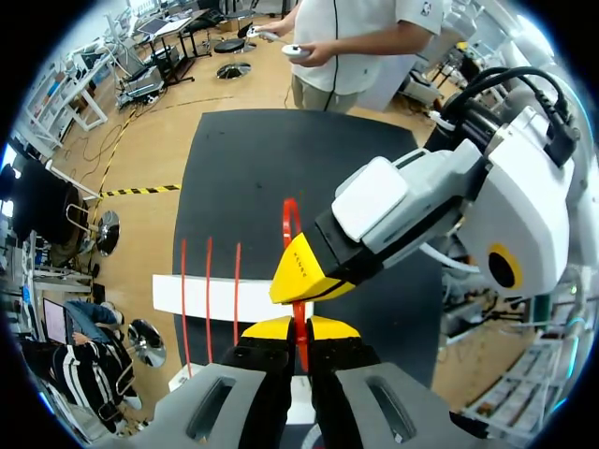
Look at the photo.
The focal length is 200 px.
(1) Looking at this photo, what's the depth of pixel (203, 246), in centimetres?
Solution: Maybe 39cm.
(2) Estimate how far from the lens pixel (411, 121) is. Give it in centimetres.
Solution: Estimated at 163cm.
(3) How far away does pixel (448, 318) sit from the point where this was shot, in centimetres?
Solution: Approximately 88cm.
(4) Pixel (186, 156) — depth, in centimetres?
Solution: It's roughly 124cm from the lens.
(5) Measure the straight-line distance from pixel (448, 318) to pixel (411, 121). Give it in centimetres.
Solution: It's about 186cm.
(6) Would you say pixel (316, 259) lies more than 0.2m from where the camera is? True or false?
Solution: False.
